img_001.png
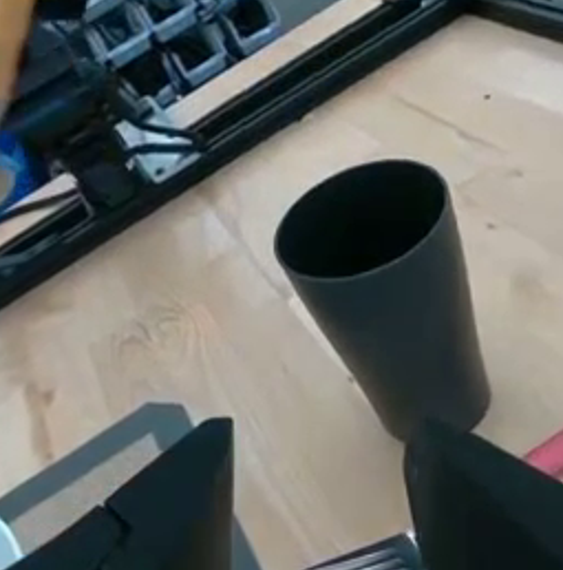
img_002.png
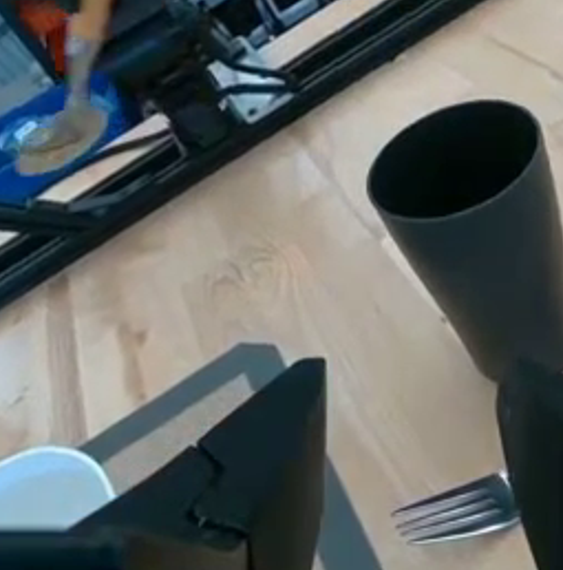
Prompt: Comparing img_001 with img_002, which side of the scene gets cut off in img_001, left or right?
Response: left

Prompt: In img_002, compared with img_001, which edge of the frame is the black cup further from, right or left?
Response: left

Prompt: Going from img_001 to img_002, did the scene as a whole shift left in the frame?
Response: no

